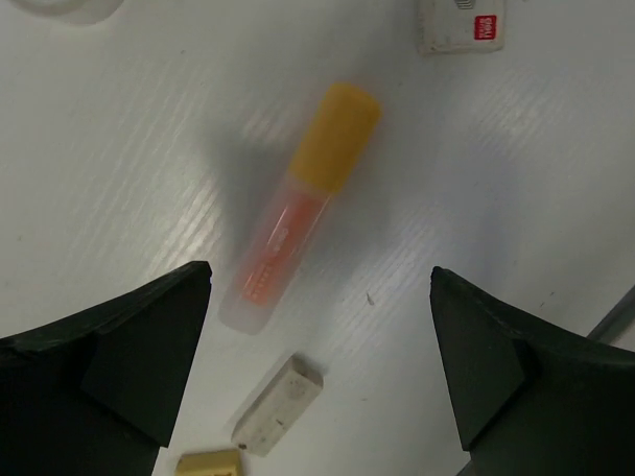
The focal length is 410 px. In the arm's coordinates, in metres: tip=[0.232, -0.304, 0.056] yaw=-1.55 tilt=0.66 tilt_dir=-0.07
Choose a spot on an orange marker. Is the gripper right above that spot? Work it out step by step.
Orange marker: pixel (304, 208)
Spot straight below the gripper: (315, 245)
Gap right in the picture ≈ -0.005 m
Gap up in the picture ≈ 0.019 m
Picture right, in the arm's axes = (cos(yaw), sin(yaw)) = (cos(-1.55), sin(-1.55)) = (0.021, -1.000)
Picture up, in the arm's axes = (-sin(yaw), cos(yaw)) = (1.000, 0.021)
Move = gap right × picture right + gap up × picture up = -0.005 × (0.021, -1.000) + 0.019 × (1.000, 0.021) = (0.019, 0.005) m
Goal = tip + move = (0.232, -0.304) + (0.019, 0.005) = (0.251, -0.299) m
Length of the move = √(0.019² + 0.005²) = 0.01965 m
Lined up (within 0.02 m)? 0.01965 < 0.02, so yes
